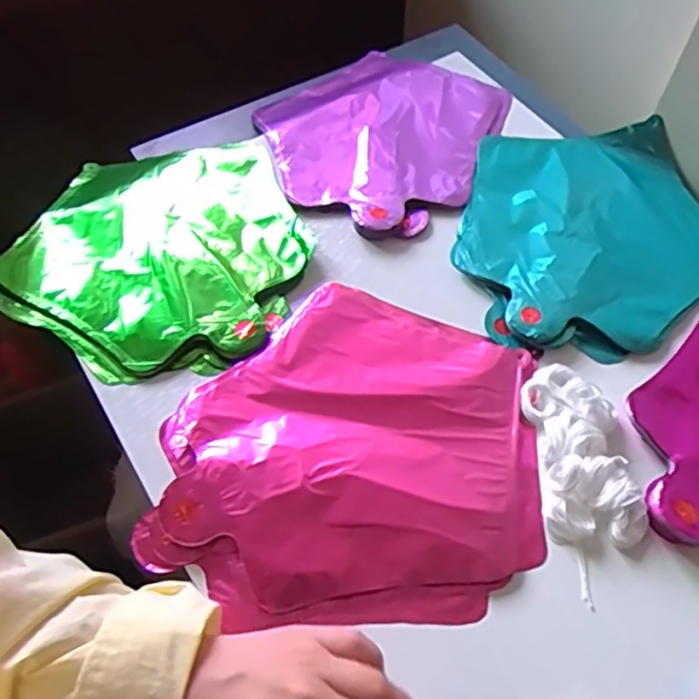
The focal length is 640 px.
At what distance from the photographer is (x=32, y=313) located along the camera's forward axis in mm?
500

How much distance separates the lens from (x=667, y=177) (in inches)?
23.87

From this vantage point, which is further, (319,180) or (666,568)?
(319,180)

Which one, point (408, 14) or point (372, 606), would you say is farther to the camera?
point (408, 14)

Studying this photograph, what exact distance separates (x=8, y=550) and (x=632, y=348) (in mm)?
446

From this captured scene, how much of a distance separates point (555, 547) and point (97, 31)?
0.815 meters

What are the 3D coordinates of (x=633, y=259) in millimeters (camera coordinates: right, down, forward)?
(237, -75, 537)

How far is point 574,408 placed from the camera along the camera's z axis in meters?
0.455

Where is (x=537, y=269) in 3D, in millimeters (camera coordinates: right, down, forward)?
(154, -65, 528)

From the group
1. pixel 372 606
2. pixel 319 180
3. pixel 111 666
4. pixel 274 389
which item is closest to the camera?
pixel 111 666

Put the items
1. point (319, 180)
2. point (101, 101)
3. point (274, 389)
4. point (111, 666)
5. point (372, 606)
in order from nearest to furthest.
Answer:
point (111, 666)
point (372, 606)
point (274, 389)
point (319, 180)
point (101, 101)

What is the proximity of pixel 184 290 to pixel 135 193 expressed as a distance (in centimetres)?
14.9

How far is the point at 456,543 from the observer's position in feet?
1.336

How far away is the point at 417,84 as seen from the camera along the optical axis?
26.22 inches

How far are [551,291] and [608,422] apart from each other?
0.120m

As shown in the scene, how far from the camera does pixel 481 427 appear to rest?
1.492ft

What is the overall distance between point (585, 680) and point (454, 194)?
0.389 m

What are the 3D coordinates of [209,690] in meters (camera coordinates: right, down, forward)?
(-0.070, 0.171, 0.324)

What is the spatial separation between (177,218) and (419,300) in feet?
0.837

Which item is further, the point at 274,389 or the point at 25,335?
the point at 25,335

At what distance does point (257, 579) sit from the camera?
40.0cm

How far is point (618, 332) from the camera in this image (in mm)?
495

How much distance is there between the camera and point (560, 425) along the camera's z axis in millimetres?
445
